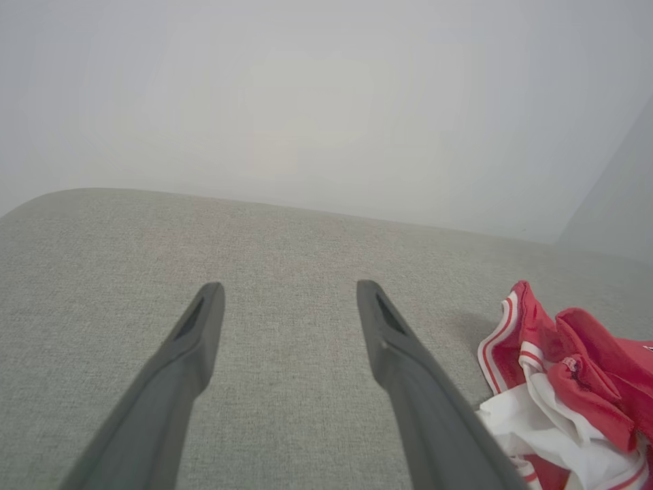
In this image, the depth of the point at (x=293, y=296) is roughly 11.7 in.
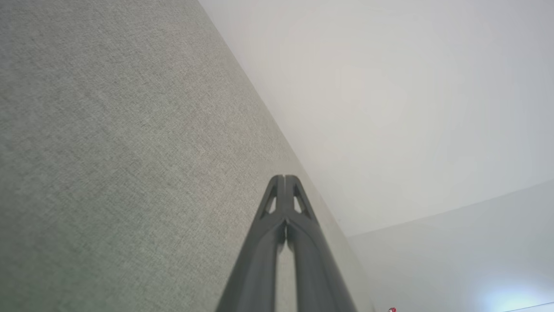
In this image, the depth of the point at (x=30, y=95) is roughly 5.3 in.
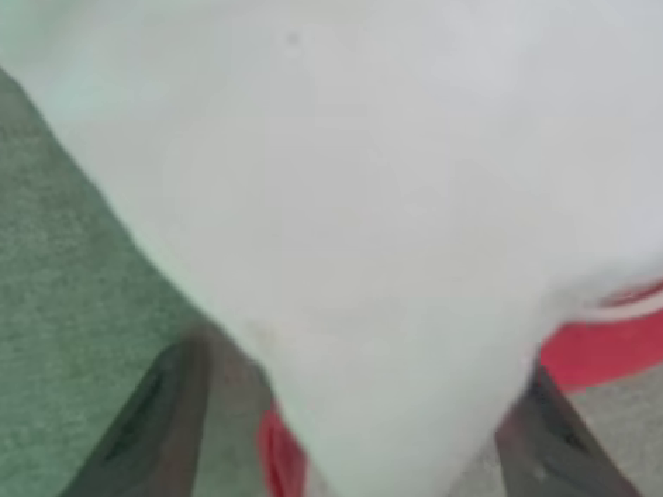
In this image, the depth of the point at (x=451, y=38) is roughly 3.7 in.
